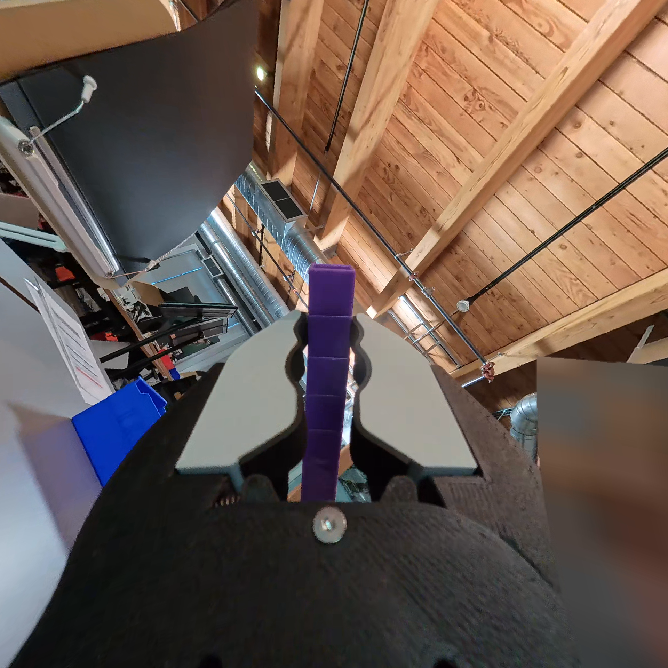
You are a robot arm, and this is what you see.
[request] Depth of the spot at pixel [398, 40] from the viewer? A rough figure will do.
[reply] 7 feet
[request] Say how far the spot at pixel [482, 408] is from the spot at pixel [398, 40]. A rough figure will do.
[reply] 10 feet
[request] what's the real distance the spot at pixel [262, 77] to the spot at pixel [245, 423]
A rough figure will do.
[reply] 16 feet
[request] Depth to the spot at pixel [567, 34], please. A rough figure will do.
[reply] 5 feet
[request] is the camera less than 0.56 feet away from the spot at pixel [245, 423]
[reply] Yes
[request] What is the depth value of the spot at pixel [660, 281]? A rough figure will do.
[reply] 5 feet
[request] Who's closer to the camera, the spot at pixel [374, 375] or the spot at pixel [262, 77]?
[reply] The spot at pixel [374, 375]
[request] What's the spatial distance between the spot at pixel [374, 375] and the spot at pixel [567, 34]? A rough figure will do.
[reply] 9 feet
